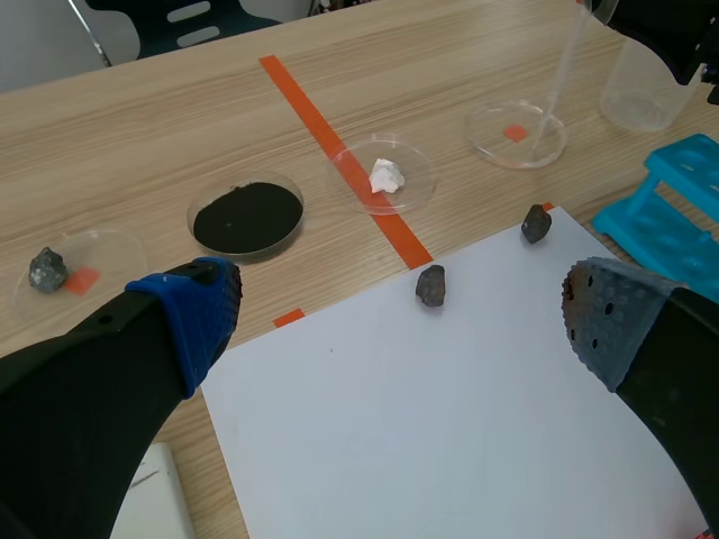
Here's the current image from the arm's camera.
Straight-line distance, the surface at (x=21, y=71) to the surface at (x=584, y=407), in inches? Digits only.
44.0

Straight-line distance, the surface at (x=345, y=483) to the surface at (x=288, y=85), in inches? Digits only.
15.1

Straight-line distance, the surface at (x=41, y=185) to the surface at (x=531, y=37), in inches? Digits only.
20.9

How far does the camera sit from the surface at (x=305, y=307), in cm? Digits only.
30.0

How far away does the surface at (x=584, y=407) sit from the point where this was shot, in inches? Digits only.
10.2

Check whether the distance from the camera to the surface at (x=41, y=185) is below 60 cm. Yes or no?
Yes

